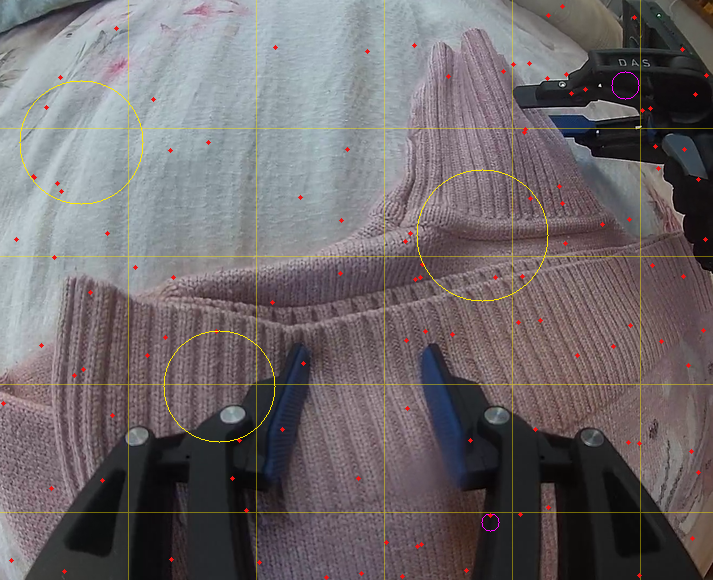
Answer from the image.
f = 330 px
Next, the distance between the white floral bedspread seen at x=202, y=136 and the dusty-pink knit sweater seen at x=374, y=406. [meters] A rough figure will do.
about 0.14 m

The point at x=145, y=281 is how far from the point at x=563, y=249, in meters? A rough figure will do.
about 0.21 m

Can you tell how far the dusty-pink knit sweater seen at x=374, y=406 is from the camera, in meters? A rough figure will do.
about 0.11 m

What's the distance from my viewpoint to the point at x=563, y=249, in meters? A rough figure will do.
about 0.16 m

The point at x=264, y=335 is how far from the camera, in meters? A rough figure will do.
about 0.11 m

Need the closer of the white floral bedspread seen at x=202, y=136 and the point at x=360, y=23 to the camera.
the white floral bedspread seen at x=202, y=136

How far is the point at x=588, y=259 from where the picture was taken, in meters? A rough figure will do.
about 0.16 m

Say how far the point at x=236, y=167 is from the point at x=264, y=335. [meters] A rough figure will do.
about 0.08 m

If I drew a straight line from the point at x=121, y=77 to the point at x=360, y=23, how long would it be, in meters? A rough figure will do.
about 0.16 m

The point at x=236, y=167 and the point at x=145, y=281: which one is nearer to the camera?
the point at x=145, y=281

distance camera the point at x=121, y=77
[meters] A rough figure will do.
about 0.13 m

